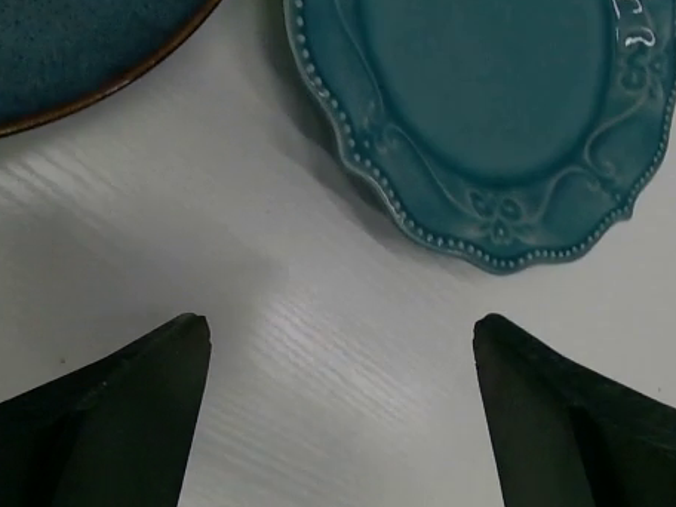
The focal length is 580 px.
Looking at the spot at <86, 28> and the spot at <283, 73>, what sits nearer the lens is the spot at <86, 28>.
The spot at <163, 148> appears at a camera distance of 17.8 centimetres.
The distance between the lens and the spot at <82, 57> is 14.5 centimetres.
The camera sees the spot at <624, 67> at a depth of 25.9 centimetres.
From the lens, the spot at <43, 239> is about 16.3 centimetres away.
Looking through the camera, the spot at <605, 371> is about 27.7 centimetres away.
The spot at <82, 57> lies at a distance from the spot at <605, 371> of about 25.8 centimetres.
